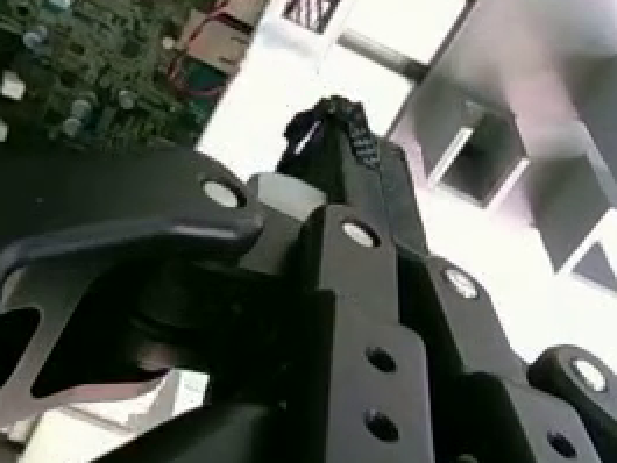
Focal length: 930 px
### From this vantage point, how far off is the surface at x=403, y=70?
roughly 15.1 in

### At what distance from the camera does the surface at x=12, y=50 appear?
roughly 14.0 in

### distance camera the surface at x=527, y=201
roughly 16.1 in

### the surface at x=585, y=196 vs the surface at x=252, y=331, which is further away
the surface at x=585, y=196

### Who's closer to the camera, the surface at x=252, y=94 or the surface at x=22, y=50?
the surface at x=252, y=94

